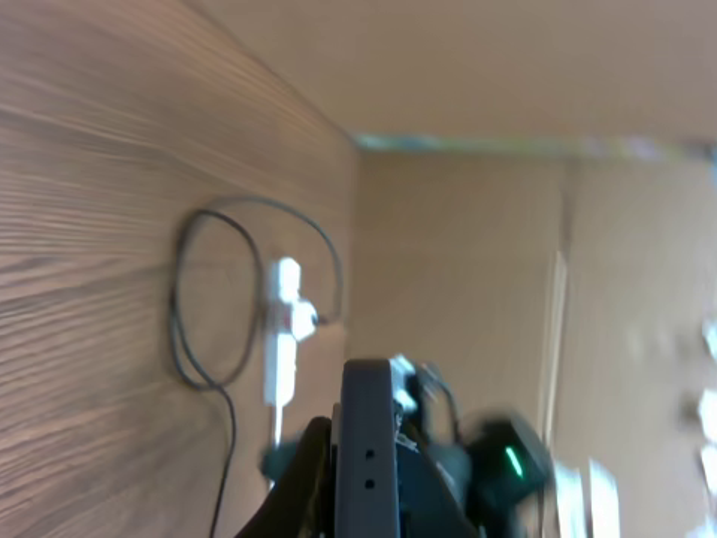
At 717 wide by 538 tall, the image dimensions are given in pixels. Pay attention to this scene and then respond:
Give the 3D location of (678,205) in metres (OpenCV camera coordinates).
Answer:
(0.604, -0.120, 0.895)

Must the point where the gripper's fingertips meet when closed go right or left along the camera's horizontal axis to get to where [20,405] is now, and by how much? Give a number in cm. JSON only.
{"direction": "left", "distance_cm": 23.2}

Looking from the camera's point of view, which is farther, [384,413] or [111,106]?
[111,106]

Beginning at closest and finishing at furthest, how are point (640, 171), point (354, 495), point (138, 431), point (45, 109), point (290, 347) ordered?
point (354, 495) → point (45, 109) → point (138, 431) → point (290, 347) → point (640, 171)

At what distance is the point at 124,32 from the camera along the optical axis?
1.309 ft

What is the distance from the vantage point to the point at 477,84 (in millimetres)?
665

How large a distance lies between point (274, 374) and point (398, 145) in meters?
0.580

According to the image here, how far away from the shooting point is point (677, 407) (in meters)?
0.898

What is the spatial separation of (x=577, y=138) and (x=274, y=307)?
0.627 m

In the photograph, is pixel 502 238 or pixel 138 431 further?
pixel 502 238

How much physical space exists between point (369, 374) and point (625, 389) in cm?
99.8

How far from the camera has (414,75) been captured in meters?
0.653

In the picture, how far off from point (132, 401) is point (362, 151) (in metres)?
0.757

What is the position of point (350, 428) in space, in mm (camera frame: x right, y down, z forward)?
(-1, 27, 82)

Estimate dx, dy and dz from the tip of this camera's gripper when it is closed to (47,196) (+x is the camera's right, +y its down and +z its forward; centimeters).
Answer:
(-21.9, -8.5, 24.7)

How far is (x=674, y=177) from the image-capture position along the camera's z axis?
0.896 meters

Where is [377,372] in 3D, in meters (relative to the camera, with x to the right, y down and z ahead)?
(0.004, 0.020, 0.094)

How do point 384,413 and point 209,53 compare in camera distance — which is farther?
point 209,53

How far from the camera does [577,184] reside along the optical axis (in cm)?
94.4

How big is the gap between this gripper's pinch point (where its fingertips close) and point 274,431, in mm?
684

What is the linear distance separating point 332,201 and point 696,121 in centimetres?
61.0

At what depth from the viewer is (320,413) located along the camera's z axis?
940 millimetres

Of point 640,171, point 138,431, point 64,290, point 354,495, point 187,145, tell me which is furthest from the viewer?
point 640,171

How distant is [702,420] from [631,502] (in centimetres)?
20.8

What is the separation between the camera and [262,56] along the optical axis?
61.5cm

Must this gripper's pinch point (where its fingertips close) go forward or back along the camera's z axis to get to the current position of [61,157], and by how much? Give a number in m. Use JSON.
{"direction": "forward", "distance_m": 0.257}

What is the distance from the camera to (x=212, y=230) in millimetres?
545
